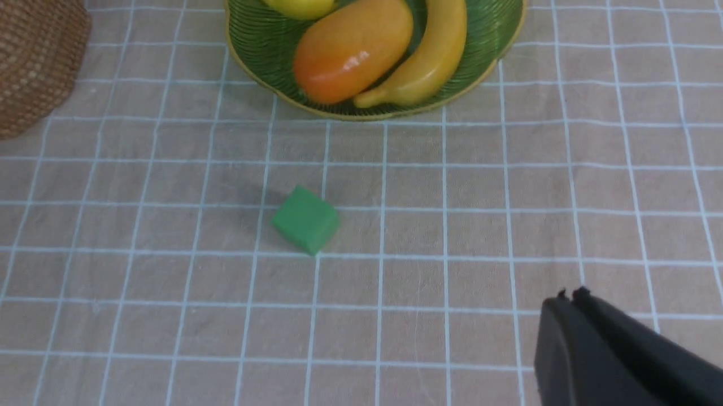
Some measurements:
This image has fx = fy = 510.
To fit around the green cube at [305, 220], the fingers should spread 4.3 cm.
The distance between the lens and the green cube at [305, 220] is 36.1 cm.
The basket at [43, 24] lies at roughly 41.2 cm from the camera.
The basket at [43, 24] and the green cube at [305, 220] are 27.3 cm apart.
